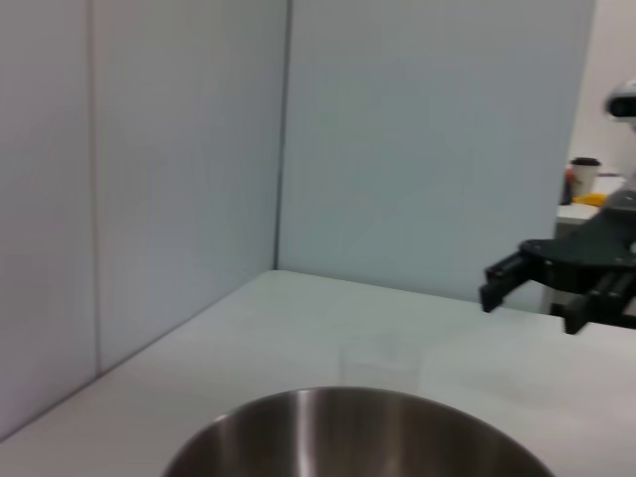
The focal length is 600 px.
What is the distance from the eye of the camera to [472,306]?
0.847 meters

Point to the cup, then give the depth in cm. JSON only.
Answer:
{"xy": [380, 361], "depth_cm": 54.1}

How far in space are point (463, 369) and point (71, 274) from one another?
415 mm

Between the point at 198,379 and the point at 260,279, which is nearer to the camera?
the point at 198,379

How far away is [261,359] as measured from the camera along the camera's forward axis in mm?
667

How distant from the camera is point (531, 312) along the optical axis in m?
0.842

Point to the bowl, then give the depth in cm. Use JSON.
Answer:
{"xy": [358, 437], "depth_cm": 40.7}

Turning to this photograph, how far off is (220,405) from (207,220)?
26.9 cm

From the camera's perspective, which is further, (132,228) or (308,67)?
(308,67)

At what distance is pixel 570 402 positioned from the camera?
60.3 centimetres

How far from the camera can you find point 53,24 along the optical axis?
0.493m

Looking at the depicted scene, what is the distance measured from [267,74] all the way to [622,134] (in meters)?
2.080

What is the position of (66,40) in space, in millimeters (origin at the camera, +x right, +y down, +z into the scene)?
(-204, -168, 509)

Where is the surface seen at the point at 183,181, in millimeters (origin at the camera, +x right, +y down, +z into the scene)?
(-148, -69, 702)

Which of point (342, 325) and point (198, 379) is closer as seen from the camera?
point (198, 379)

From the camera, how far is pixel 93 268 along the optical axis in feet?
1.921

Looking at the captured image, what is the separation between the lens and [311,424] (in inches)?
15.97

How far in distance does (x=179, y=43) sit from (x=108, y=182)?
0.178m

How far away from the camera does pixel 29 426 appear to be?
52.7 centimetres
